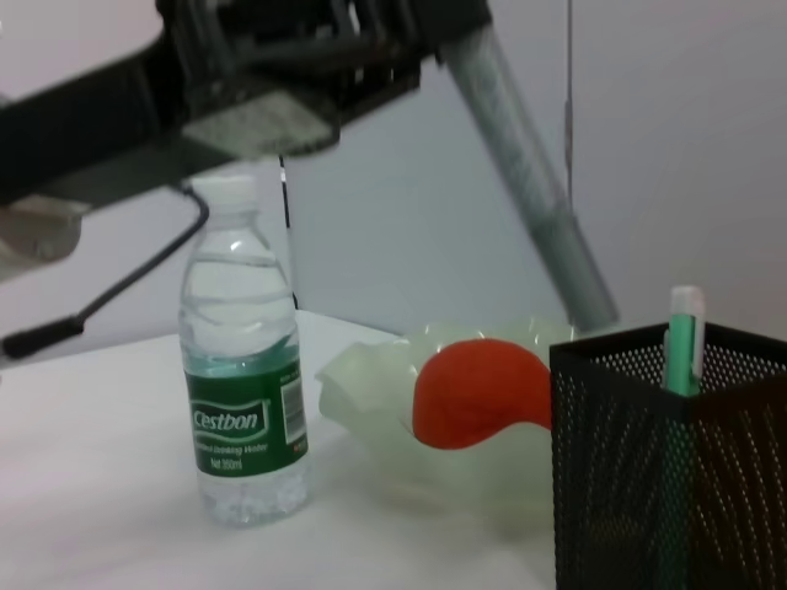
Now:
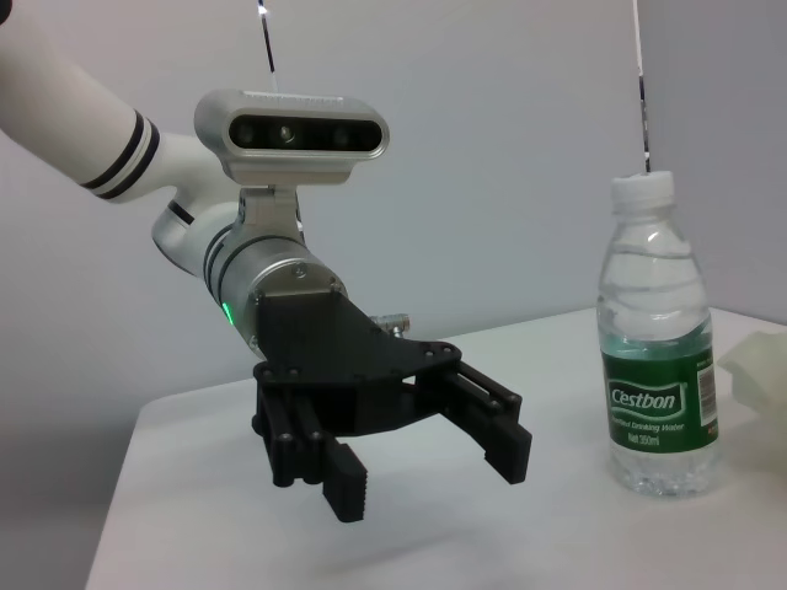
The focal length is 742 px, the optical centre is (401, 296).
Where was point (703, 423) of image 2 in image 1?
[289, 440]
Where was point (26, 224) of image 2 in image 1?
out of view
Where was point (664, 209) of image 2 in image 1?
[247, 215]
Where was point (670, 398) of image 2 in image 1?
[253, 417]
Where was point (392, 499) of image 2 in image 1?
out of view
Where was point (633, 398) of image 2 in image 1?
[215, 420]
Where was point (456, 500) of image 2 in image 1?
[9, 558]
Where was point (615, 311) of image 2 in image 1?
[196, 326]
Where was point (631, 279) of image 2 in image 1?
[212, 290]
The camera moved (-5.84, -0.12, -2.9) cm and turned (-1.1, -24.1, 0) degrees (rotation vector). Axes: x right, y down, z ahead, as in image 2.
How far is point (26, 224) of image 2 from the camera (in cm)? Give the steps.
Same point in image 1: out of view, so can't triangulate
Depth by eye ≈ 73.2 cm
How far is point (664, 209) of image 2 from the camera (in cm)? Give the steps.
Same point in image 1: (247, 215)
Lens distortion: small
Without the rotation = (247, 215) rotated by (1.1, 24.1, 0) degrees = (564, 200)
Shift in x = 564 − 664 = -100 px
Pixels from centre = 564 − 401 = 163 px
Depth = (focal length × move right − pixels from centre × move ahead) ÷ shift = (742 × (-5.84) − 163 × (-2.9)) ÷ (-100) = (-4333.28 − (-472.7)) ÷ (-100) = -3860.58 ÷ (-100) = 38.6 cm
